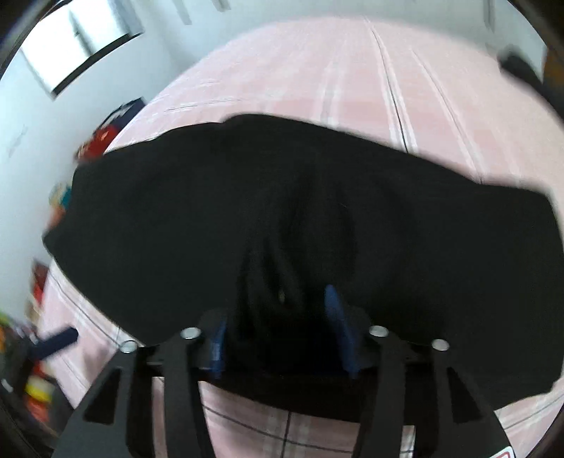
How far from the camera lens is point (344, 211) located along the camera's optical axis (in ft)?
0.564

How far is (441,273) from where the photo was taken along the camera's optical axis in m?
0.132

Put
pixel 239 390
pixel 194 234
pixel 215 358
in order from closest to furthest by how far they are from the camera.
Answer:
pixel 215 358, pixel 239 390, pixel 194 234

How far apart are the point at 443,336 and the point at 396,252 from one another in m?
0.075

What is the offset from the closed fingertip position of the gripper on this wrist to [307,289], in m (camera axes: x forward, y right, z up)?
(0.015, 0.015, 0.001)

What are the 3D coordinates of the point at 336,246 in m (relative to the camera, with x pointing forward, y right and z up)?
(0.156, 0.039, -0.006)

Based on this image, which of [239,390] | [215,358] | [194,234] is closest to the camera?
[215,358]

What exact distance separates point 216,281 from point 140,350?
11.0cm

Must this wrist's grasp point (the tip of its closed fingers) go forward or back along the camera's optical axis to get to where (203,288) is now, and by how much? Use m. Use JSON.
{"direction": "forward", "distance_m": 0.039}

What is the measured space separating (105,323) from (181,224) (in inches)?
6.25

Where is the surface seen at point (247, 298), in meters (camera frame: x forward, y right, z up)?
(0.150, -0.026, -0.043)

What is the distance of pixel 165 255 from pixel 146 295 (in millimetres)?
44

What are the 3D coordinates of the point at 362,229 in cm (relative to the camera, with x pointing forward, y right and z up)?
(16.1, 6.2, 0.7)

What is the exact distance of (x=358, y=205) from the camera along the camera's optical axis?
0.572 ft

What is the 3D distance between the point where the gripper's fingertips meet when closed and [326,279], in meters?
0.034

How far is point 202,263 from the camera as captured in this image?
17.9 centimetres

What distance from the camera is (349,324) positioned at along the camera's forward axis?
79mm

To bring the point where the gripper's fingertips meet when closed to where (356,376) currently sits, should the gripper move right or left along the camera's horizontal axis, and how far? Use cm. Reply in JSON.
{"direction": "right", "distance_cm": 2.4}

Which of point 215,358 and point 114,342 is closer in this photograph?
point 215,358

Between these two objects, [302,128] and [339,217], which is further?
[302,128]

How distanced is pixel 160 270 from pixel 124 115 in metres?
1.698

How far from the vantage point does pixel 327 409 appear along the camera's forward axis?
111mm

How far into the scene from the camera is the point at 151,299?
0.169 metres

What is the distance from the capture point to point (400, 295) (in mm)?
131

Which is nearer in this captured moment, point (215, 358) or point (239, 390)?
point (215, 358)

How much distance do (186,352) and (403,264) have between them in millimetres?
146

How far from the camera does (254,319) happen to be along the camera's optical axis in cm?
14.1
